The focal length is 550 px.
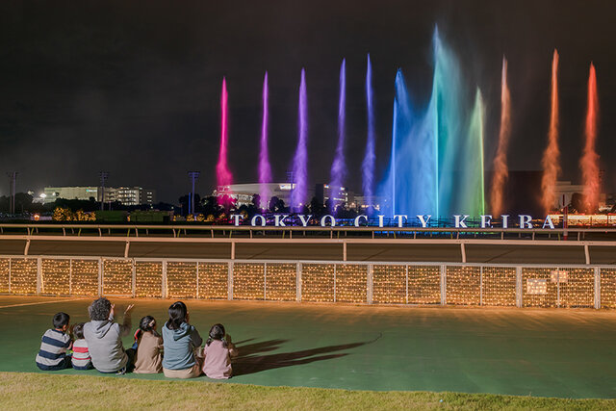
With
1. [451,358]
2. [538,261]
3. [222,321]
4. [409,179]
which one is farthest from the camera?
[409,179]

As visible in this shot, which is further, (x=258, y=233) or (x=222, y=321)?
(x=258, y=233)

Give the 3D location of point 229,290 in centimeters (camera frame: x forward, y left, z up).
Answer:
(1418, 201, -218)

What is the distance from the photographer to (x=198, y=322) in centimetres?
1131

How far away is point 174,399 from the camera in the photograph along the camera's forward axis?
20.4 feet

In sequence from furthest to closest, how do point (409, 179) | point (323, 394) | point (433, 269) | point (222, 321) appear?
point (409, 179)
point (433, 269)
point (222, 321)
point (323, 394)

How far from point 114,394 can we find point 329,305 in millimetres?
7666

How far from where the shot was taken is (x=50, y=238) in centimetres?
1845

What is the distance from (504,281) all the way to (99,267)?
10438 millimetres

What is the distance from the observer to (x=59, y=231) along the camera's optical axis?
4381cm

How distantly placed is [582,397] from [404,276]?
7.23m

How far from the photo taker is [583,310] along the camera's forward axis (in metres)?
12.9

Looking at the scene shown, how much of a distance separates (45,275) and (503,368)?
493 inches

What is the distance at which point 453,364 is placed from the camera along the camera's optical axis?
7.99 meters

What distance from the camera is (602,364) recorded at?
8055 mm

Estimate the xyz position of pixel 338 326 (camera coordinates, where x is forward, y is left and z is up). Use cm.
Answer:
(1086, -60, -239)

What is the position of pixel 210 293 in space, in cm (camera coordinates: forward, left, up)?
(1441, 255, -229)

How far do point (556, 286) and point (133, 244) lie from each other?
83.3 feet

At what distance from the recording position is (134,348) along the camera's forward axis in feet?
25.0

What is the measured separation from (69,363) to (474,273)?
9407 mm

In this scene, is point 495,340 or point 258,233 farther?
point 258,233

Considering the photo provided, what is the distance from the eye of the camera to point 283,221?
39.8 m

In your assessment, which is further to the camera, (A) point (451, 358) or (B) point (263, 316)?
(B) point (263, 316)
